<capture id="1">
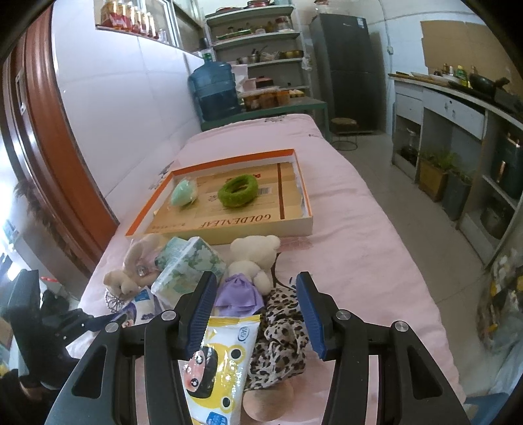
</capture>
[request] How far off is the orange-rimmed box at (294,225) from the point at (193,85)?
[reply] 124.0 centimetres.
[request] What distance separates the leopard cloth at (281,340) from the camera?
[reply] 12.4 centimetres.
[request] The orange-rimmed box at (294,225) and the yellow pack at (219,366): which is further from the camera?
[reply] The orange-rimmed box.
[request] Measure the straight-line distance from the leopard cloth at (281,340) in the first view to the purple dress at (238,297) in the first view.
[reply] 6.3 centimetres.
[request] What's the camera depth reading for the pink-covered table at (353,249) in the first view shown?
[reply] 22.8 centimetres.
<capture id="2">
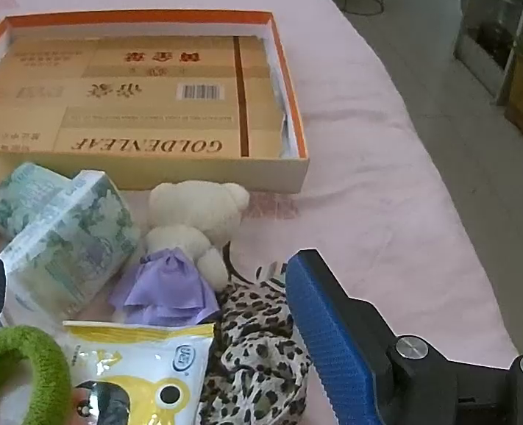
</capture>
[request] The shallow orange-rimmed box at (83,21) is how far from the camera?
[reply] 42.7 centimetres.
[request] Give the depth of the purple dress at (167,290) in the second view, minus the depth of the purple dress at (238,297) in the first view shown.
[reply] 4.7 centimetres.
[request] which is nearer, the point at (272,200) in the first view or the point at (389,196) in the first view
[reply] The point at (272,200) in the first view.
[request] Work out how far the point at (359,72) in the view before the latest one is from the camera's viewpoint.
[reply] 152.5 centimetres.
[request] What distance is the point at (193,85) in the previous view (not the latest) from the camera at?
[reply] 100.5 centimetres.
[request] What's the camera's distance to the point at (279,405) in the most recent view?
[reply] 16.8 centimetres.
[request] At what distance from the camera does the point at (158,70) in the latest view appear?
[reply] 40.3 centimetres.
